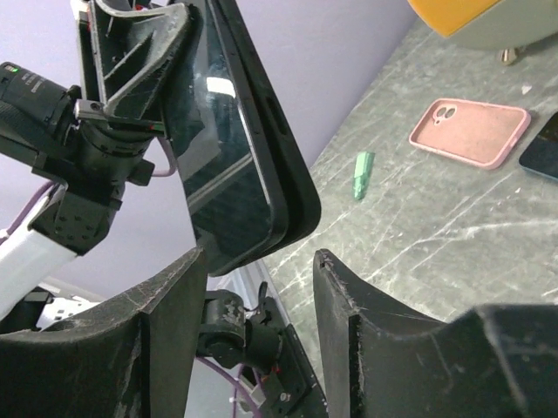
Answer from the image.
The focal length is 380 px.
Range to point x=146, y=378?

Roughly 3.1 in from the viewpoint.

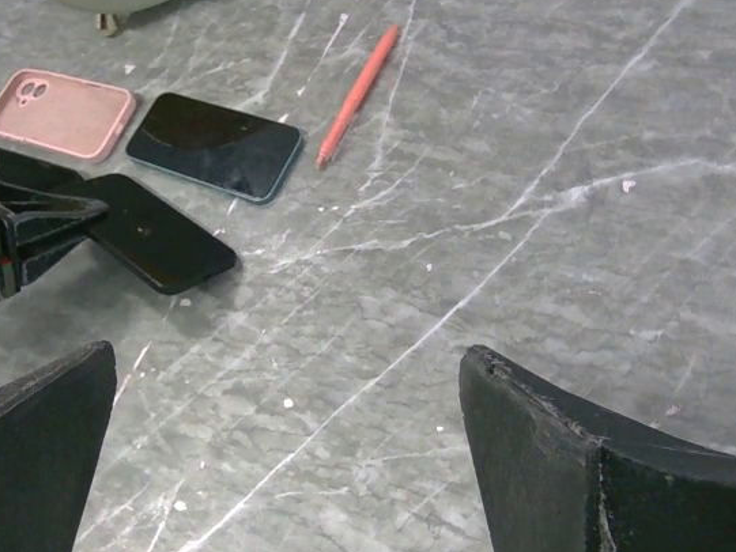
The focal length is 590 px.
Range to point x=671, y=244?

Roughly 15.3 in from the viewpoint.

